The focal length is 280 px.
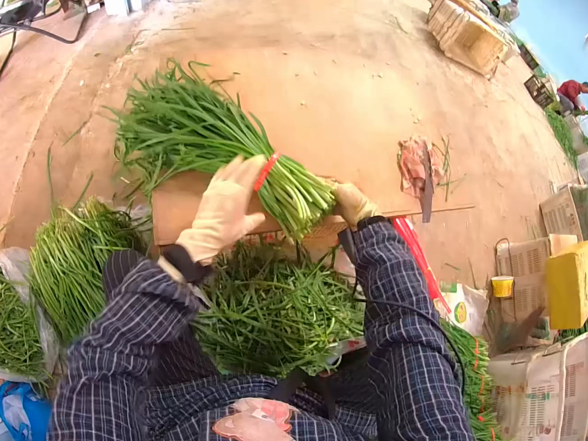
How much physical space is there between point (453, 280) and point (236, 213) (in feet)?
3.819

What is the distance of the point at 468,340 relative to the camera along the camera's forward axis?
97.4 cm

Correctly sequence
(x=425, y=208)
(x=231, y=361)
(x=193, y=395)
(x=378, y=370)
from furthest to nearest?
1. (x=425, y=208)
2. (x=231, y=361)
3. (x=193, y=395)
4. (x=378, y=370)

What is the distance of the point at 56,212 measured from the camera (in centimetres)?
77.6

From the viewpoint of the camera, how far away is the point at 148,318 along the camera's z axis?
0.288 metres

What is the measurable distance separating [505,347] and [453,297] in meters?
0.653

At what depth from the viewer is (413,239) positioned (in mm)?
653

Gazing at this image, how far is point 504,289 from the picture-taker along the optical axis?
1127 millimetres

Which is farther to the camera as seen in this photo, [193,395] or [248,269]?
[248,269]

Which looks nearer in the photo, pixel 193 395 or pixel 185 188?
pixel 193 395

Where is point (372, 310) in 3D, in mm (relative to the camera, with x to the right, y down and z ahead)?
(124, 138, 399)

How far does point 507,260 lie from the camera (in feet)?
4.010

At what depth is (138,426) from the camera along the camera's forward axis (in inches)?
7.82

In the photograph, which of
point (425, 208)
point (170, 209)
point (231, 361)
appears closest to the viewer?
point (170, 209)

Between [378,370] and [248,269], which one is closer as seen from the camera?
[378,370]

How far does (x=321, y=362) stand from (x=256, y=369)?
0.168 m

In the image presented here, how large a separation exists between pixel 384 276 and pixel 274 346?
349 mm

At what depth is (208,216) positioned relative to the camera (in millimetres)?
370

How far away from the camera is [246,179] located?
398 mm

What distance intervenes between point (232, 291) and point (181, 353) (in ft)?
0.865

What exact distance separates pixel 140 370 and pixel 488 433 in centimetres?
115.3

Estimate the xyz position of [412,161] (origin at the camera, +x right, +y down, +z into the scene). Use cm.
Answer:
(31.8, -16.1, 67.9)

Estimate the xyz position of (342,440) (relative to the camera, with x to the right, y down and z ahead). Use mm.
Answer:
(59, 238, 227)
